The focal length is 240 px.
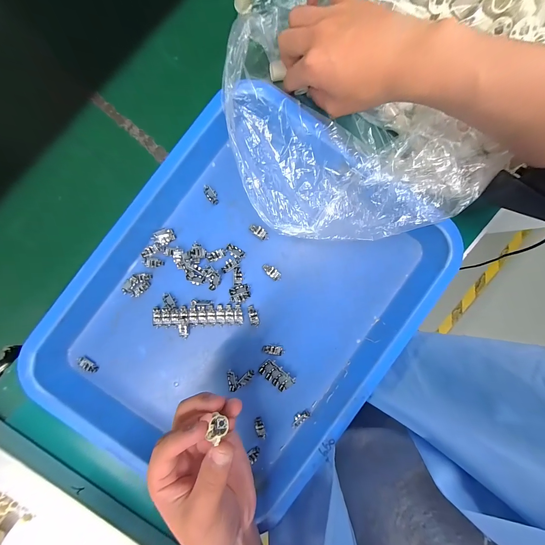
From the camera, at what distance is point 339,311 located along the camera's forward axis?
0.317 meters

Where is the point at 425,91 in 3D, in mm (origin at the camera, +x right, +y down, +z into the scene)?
(136, -161, 217)

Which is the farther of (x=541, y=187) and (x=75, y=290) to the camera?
(x=75, y=290)

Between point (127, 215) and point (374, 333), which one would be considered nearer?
point (127, 215)

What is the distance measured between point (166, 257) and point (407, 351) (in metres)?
0.315

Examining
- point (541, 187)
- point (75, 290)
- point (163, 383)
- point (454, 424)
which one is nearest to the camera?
point (454, 424)

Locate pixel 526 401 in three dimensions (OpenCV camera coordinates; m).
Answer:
(0.185, 0.094, 0.178)

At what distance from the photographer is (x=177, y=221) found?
1.005 feet

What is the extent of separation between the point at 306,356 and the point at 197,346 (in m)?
0.138

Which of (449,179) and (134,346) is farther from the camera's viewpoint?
(134,346)

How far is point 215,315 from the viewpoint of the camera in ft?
0.970

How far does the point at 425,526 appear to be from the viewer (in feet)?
0.527

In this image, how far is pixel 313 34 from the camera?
23.0 centimetres

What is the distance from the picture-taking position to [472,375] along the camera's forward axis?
22.0 cm

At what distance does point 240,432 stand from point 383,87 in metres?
0.403

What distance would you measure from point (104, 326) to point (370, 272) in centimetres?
34.3

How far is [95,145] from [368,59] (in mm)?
321

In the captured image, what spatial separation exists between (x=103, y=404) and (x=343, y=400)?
0.940ft

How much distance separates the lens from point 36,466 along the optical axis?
288 mm

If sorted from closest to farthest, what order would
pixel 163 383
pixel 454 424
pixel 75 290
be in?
pixel 454 424
pixel 75 290
pixel 163 383

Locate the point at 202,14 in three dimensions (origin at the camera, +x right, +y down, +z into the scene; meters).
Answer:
(-0.087, -0.321, 0.303)

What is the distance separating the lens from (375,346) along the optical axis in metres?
0.292

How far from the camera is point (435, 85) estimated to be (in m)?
0.210
